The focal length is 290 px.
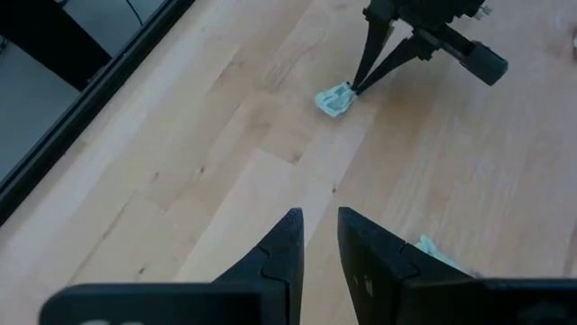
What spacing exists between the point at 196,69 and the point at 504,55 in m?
0.35

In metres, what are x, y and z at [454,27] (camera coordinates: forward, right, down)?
(0.336, 0.190, -0.160)

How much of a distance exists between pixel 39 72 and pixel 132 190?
196.6 cm

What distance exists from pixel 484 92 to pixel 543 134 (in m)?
0.07

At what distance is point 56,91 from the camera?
159.9cm

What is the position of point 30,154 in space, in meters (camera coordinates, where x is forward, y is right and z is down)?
(0.317, -0.286, -0.012)

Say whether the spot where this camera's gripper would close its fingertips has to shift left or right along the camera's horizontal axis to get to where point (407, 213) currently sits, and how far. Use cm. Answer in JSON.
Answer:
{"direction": "right", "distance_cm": 9.4}

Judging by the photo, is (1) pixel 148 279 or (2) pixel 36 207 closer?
(1) pixel 148 279

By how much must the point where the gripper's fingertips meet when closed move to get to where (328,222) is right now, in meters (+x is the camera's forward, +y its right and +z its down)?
(0.158, 0.024, 0.033)

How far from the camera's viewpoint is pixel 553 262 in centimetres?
23.3

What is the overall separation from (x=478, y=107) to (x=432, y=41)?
92mm

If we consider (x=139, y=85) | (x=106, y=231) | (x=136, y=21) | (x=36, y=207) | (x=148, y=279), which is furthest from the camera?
(x=136, y=21)

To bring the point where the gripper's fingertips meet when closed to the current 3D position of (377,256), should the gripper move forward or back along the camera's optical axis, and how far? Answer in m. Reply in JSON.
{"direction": "back", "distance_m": 0.041}

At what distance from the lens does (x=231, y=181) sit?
0.971ft

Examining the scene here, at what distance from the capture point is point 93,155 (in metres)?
0.33

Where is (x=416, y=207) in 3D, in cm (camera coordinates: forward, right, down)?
(26.3, 11.3, 3.7)

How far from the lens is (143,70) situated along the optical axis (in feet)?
1.22

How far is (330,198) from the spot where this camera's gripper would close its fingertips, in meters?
0.17

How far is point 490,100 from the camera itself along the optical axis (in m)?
0.29

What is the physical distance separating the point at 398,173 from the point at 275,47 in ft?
0.70

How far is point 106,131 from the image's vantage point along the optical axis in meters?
0.34

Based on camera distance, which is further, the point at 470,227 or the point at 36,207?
the point at 36,207

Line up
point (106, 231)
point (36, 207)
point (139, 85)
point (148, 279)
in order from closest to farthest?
point (148, 279), point (106, 231), point (36, 207), point (139, 85)

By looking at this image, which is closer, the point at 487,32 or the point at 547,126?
the point at 547,126

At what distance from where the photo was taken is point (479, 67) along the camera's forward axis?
0.786ft

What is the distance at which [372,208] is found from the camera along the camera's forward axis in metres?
0.27

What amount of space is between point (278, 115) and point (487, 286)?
0.970 ft
